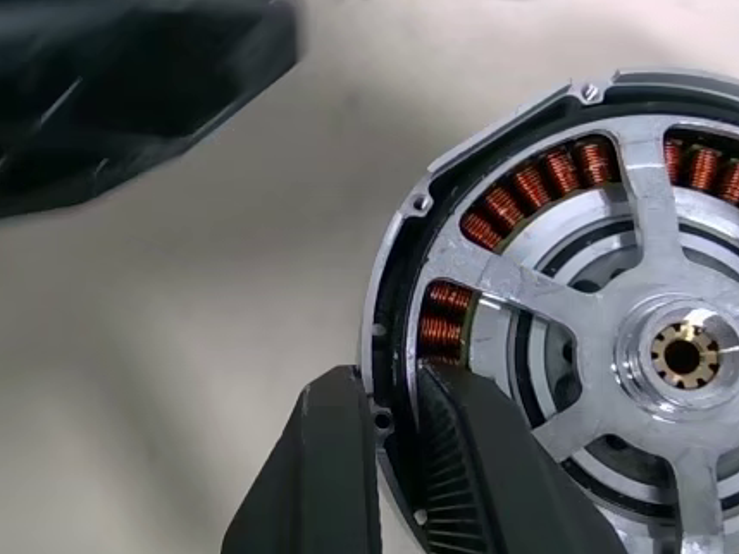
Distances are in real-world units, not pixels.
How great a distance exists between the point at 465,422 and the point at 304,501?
0.021m

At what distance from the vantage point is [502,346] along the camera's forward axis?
0.321 ft

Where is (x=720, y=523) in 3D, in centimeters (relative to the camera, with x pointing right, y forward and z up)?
(4.5, 9.0, -3.2)

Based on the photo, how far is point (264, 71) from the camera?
74 millimetres

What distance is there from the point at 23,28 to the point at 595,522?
70 mm

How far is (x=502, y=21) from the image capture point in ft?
0.437

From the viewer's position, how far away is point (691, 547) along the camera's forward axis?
0.090 m

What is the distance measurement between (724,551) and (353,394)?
0.056 m

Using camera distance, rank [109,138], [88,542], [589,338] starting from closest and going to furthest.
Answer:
1. [109,138]
2. [589,338]
3. [88,542]

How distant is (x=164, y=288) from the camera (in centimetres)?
12.3

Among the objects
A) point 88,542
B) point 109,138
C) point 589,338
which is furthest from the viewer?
point 88,542

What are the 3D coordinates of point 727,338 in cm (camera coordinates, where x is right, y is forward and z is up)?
(4.7, 9.3, -0.8)

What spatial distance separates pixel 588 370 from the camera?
0.307 ft

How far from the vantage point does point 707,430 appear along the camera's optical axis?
3.60 inches

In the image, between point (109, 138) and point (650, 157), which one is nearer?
point (109, 138)

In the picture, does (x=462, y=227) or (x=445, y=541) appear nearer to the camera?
(x=445, y=541)

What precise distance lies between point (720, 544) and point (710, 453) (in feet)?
0.038

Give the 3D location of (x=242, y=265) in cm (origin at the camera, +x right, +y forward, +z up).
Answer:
(-2.3, 12.3, 0.2)

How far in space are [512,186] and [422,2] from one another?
51 millimetres

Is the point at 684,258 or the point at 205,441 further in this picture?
the point at 205,441

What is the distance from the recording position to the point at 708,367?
0.306ft

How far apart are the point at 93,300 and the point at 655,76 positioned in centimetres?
10.0

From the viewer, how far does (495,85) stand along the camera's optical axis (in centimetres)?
12.9
